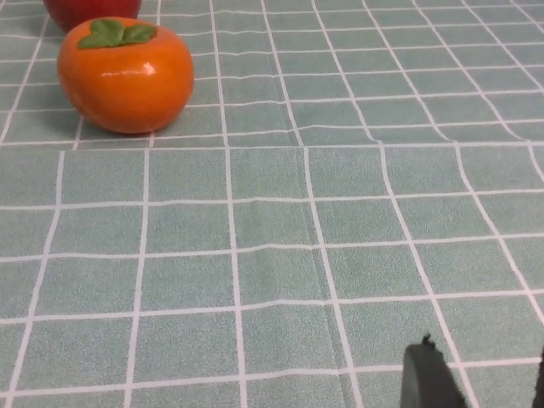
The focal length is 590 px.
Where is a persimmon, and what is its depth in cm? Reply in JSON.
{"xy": [124, 74], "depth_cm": 34.6}
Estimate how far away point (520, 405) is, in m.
0.241
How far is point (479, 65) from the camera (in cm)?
46.1
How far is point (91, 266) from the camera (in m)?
0.299
